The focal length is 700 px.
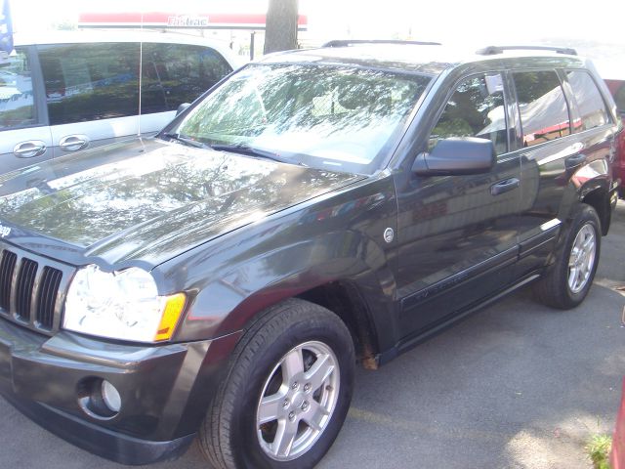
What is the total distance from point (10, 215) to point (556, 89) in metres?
3.44

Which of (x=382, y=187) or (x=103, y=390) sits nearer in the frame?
(x=103, y=390)

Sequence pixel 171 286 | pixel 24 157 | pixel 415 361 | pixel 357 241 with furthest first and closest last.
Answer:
pixel 24 157 > pixel 415 361 > pixel 357 241 > pixel 171 286

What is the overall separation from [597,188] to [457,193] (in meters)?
1.87

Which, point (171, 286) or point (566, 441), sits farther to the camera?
point (566, 441)

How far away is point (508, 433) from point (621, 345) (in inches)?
60.5

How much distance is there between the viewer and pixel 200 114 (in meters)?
4.31

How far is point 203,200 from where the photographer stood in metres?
3.02

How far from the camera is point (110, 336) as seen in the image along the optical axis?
8.20 ft

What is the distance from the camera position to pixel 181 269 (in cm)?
250

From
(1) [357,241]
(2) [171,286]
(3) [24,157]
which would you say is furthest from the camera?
(3) [24,157]

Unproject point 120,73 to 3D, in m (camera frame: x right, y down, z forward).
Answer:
(-1.59, -1.33, 5.82)

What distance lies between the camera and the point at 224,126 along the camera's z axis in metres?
4.05

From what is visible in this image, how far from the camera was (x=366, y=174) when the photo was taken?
10.8ft

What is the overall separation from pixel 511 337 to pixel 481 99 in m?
1.64

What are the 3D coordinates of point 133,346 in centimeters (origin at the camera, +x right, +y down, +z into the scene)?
(-63, 39, 247)

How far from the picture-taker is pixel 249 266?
2.63m

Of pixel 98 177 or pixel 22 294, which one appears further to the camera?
pixel 98 177

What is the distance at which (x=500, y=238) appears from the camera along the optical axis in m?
4.00

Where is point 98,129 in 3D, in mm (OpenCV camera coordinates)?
(-1683, -824, 5531)

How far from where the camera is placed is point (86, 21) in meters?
16.4

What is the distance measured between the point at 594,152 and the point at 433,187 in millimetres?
2018
